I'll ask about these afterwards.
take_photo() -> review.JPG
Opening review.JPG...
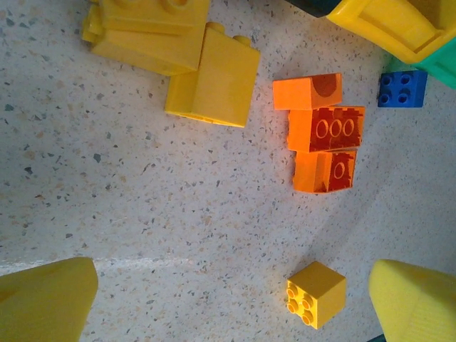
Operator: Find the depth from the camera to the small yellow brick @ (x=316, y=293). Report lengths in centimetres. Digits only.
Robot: 22.2
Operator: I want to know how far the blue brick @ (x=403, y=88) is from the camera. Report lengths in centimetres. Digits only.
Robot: 24.6
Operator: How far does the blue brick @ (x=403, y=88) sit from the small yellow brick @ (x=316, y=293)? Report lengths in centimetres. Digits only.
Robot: 19.3
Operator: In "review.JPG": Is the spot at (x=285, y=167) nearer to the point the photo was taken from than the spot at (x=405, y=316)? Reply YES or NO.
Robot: NO
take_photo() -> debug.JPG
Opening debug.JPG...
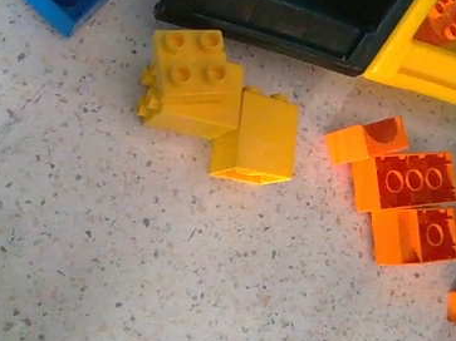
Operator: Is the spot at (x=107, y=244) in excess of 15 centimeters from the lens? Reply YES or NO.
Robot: YES
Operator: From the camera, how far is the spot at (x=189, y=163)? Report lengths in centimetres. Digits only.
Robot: 25.1
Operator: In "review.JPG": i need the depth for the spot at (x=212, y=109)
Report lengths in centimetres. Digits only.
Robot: 12.9
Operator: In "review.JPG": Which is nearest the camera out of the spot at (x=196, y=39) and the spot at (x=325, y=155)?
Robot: spot at (x=196, y=39)
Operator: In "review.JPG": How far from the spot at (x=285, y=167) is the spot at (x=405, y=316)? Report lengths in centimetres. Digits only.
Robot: 14.1
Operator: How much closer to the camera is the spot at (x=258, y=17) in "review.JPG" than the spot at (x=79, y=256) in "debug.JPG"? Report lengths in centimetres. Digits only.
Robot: 5.4
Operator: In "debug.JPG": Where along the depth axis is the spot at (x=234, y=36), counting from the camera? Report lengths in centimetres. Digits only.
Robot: 24.2
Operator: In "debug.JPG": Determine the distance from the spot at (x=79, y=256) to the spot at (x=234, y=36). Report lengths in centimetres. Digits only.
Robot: 12.9
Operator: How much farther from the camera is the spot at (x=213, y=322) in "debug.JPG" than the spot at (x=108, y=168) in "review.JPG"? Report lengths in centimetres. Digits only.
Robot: 11.0
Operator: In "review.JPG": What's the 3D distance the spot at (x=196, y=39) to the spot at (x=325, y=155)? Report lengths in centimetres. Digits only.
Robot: 12.8
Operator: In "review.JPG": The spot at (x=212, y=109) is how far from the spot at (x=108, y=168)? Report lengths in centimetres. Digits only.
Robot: 5.9
